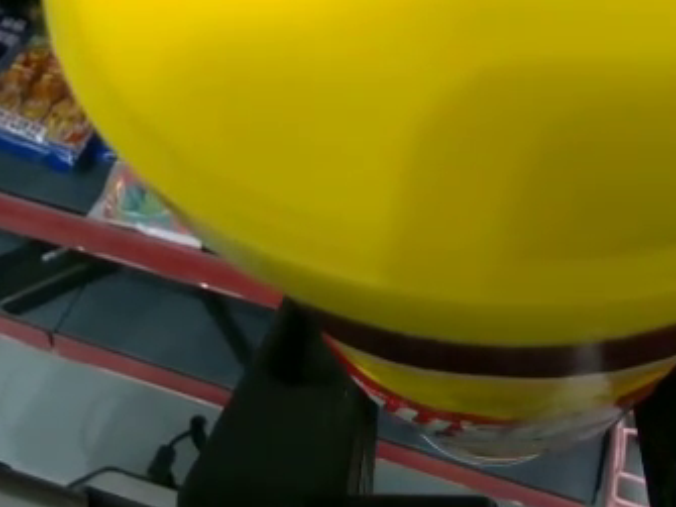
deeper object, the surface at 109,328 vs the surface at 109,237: The surface at 109,328
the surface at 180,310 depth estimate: 1.12 metres
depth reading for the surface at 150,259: 0.75 metres
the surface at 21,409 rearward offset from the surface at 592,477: 0.27 metres
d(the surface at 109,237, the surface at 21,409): 0.59 metres
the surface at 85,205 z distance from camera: 0.75 metres
